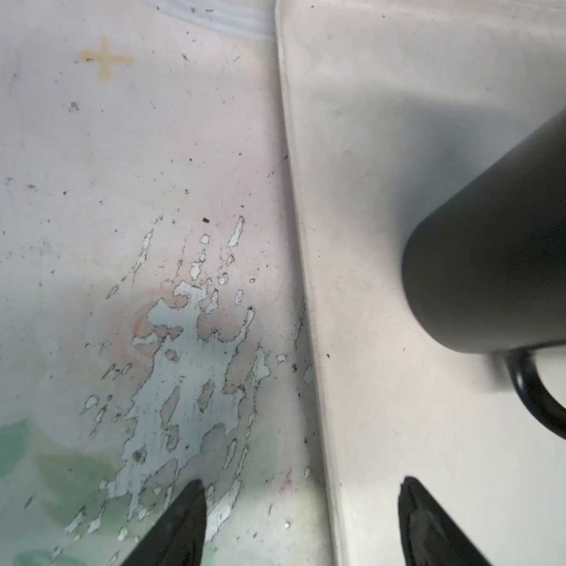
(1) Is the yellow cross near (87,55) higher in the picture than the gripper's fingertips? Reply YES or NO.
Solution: YES.
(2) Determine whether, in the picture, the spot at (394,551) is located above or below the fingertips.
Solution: Below.
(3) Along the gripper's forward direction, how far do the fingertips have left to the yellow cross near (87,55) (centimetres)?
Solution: ~13.2 cm.
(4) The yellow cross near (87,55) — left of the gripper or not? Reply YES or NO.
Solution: YES.
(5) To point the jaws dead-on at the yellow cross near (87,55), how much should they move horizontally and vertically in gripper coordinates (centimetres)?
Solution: 10.3 cm left / 12.1 cm up.
